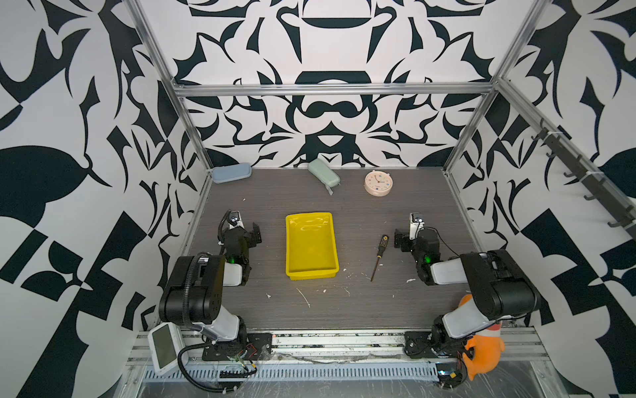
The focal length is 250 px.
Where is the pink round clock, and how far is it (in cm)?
(377, 183), 114.3 cm
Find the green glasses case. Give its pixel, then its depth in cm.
(330, 180), 115.4 cm
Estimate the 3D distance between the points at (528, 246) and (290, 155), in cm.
96.8
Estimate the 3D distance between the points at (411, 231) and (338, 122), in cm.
54.9
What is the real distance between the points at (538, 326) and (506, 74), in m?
0.839
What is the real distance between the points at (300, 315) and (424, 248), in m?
0.447
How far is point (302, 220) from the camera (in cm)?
103.8
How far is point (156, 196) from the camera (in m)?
0.879
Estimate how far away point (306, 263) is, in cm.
92.4
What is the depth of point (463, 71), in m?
0.924
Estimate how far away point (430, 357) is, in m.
0.729
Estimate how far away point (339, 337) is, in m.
0.775
